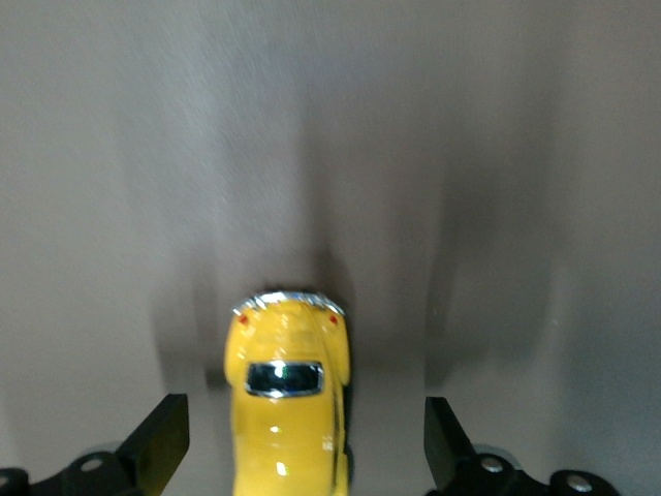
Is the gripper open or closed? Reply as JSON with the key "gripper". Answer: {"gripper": "open"}
In this picture, how far from the camera is the surface at (491, 213)? Answer: Around 0.148 metres.
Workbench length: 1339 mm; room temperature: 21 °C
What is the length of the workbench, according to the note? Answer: 1339 mm
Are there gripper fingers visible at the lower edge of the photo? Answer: Yes, two of them
does the yellow beetle car at (287, 413) exceed 0.079 metres in distance from the camera Answer: yes
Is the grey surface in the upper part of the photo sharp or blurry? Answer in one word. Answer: Blurry
How far away from the viewer does the surface at (40, 258) sit? Answer: Maybe 0.147 metres.
From where this photo was taken, how far away is the surface at (452, 448)? Answer: 0.115 metres or so.
